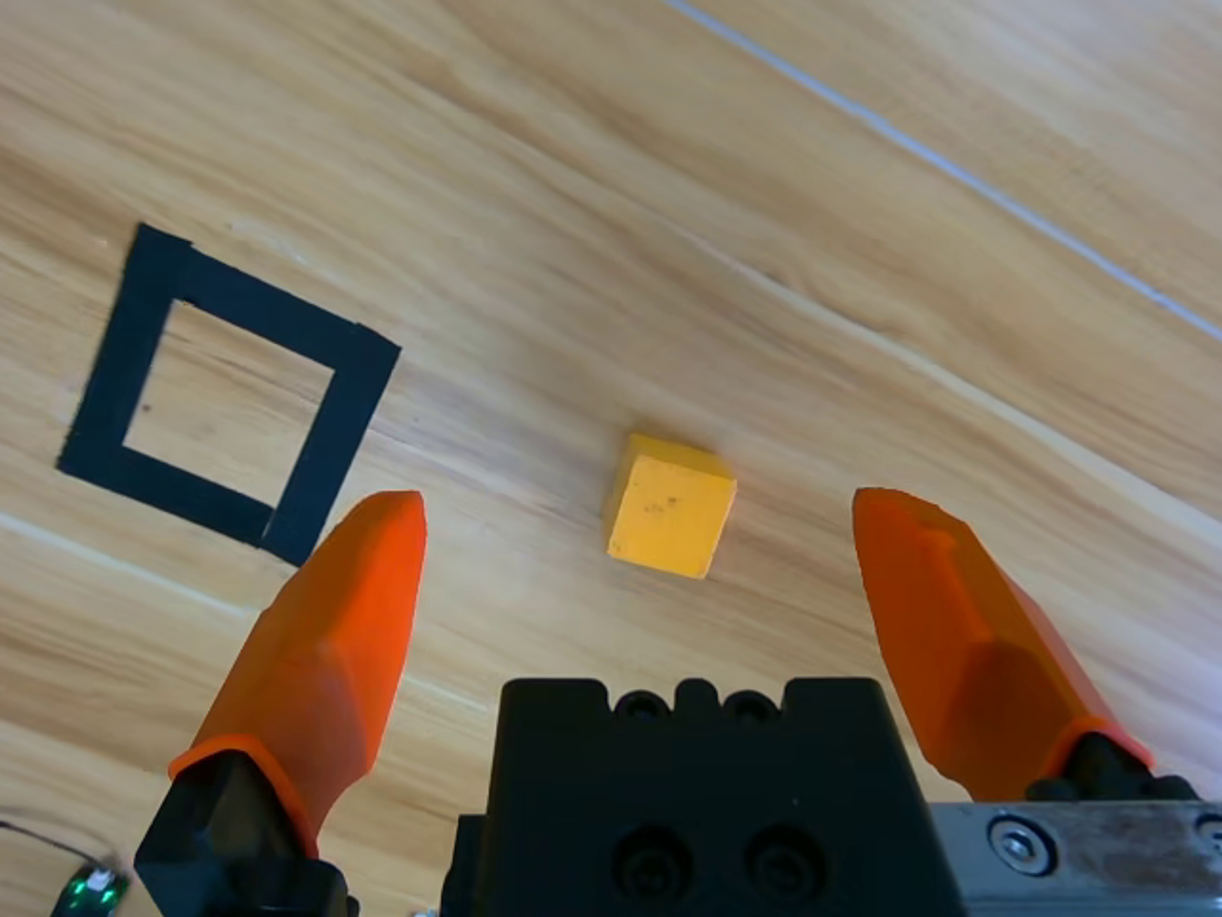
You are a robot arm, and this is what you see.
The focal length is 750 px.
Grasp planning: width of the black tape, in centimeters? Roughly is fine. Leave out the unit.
10
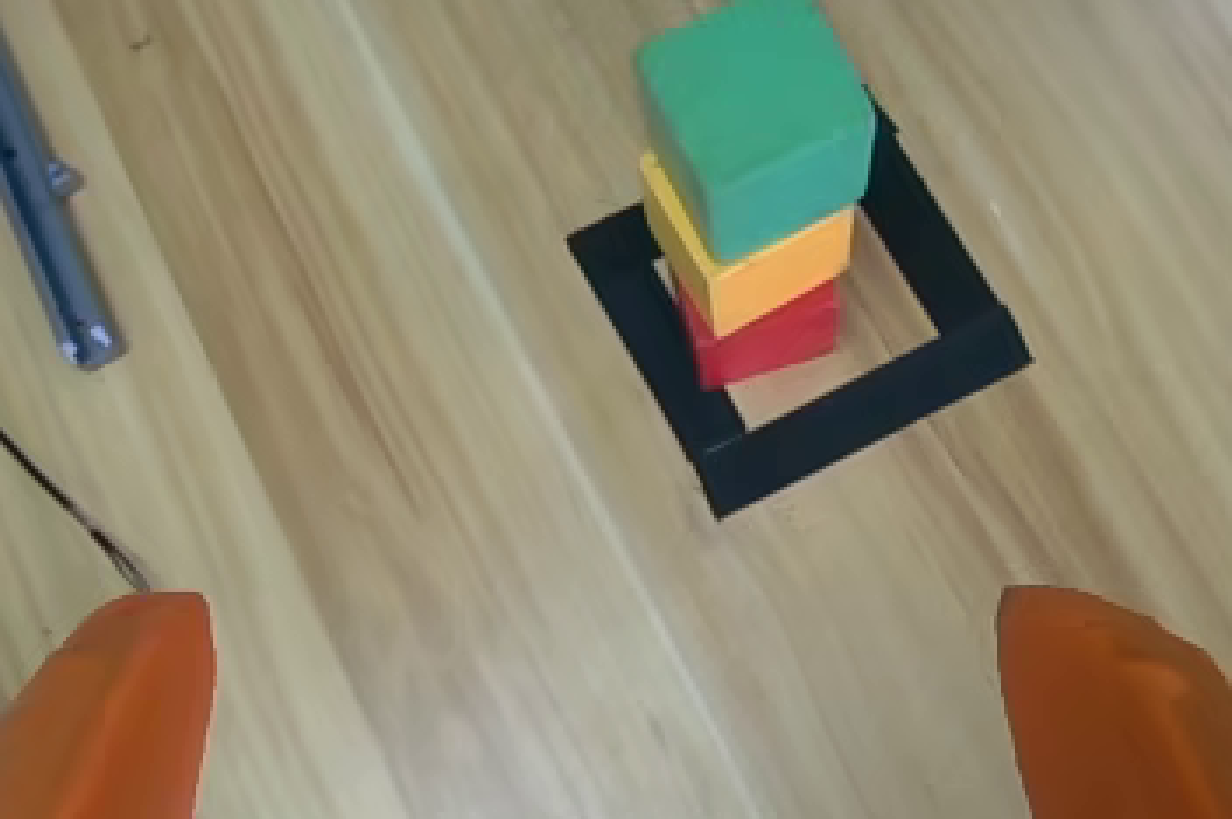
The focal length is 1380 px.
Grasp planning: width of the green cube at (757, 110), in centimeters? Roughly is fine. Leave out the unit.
4
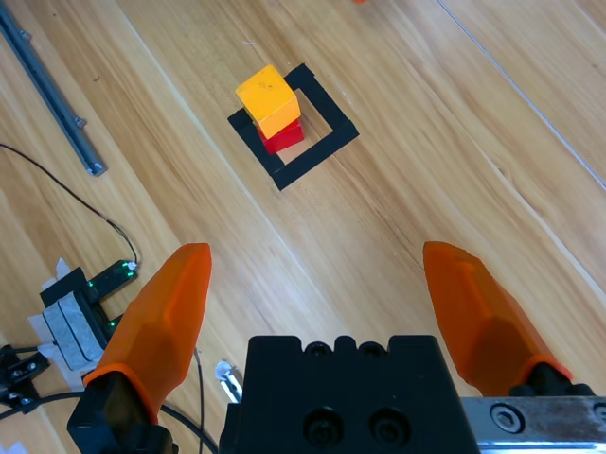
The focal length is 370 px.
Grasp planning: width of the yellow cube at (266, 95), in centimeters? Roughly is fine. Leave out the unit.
4
